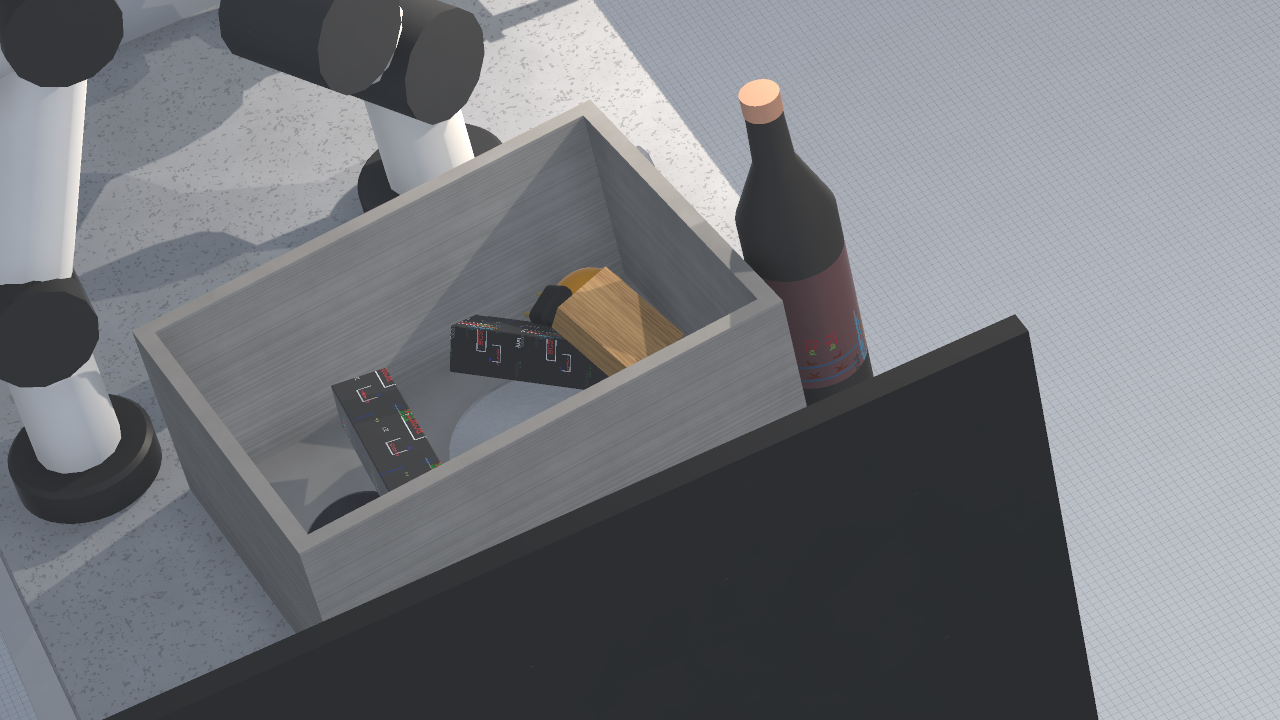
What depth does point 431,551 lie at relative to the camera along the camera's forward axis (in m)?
3.178

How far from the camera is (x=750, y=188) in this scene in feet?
10.600

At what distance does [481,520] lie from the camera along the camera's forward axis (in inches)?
125.41

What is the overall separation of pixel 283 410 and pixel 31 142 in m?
0.326

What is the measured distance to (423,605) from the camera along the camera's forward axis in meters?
2.876

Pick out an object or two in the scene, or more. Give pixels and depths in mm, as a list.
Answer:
- charger (548,304): 3378 mm
- box (383,430): 3280 mm

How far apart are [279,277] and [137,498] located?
0.224 meters

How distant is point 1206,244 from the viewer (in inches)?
186.13

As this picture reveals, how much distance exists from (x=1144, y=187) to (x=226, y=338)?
1.700 metres

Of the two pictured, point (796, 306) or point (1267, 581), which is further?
point (1267, 581)

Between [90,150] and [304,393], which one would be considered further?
[90,150]

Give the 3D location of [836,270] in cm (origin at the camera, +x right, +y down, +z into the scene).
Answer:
(14.5, -6.6, 326.8)

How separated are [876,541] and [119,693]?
630 millimetres

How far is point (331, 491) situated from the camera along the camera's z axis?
3404mm

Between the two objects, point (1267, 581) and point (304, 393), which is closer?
point (304, 393)

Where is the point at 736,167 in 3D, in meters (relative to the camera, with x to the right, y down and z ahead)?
(0.109, -0.216, 4.969)

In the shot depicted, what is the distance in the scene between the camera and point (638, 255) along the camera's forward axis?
3459mm

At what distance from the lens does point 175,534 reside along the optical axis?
3.406m
